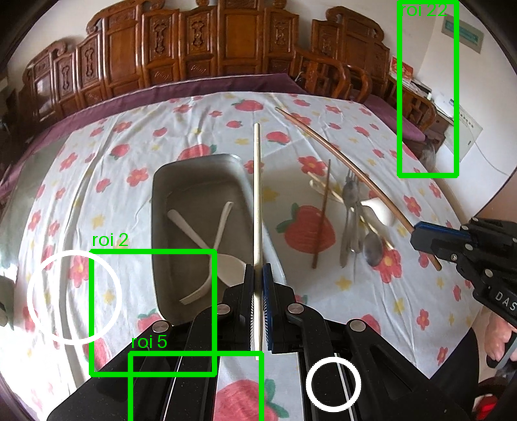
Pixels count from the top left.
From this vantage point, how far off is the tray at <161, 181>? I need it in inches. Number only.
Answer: 9.7
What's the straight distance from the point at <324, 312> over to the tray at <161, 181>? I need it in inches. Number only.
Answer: 10.7
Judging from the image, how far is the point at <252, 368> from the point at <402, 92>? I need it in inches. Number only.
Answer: 66.8
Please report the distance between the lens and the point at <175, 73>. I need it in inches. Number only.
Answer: 32.9
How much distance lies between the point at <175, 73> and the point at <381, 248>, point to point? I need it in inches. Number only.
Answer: 49.2
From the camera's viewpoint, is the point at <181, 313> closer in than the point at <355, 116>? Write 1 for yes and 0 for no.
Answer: 1
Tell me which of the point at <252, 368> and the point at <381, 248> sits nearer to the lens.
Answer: point at <252, 368>
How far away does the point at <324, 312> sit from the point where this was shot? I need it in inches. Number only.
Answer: 8.3
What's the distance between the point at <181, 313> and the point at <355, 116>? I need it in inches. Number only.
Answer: 26.8
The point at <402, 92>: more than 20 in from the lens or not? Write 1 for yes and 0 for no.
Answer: 1
